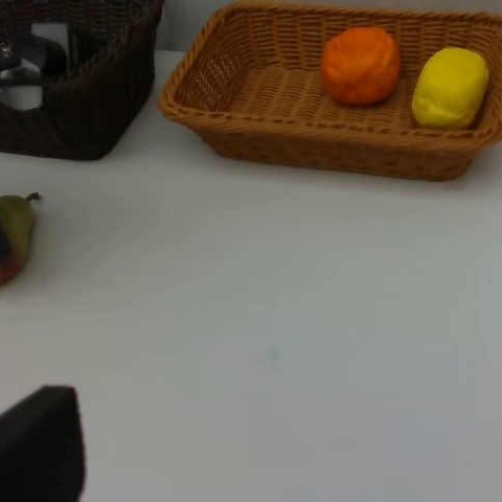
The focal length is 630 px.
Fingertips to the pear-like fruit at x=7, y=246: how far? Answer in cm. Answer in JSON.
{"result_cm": 42.6}
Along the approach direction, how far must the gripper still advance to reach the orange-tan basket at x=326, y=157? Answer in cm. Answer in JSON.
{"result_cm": 43.6}
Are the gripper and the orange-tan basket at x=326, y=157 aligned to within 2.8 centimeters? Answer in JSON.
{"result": false}
